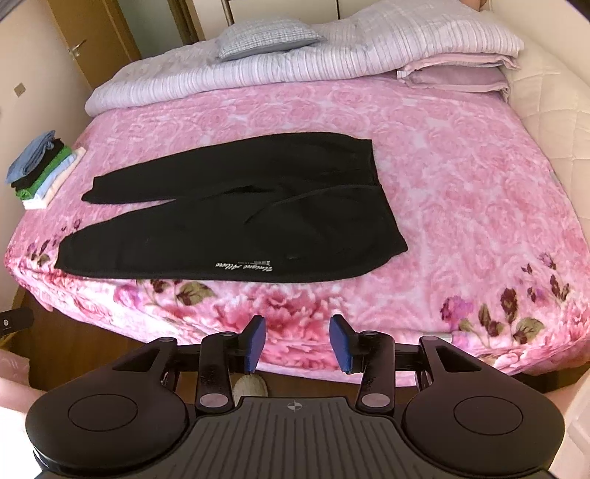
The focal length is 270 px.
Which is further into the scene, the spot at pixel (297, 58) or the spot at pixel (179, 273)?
The spot at pixel (297, 58).
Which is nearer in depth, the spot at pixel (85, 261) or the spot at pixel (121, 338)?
The spot at pixel (85, 261).
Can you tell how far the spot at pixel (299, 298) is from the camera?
About 0.459 meters.
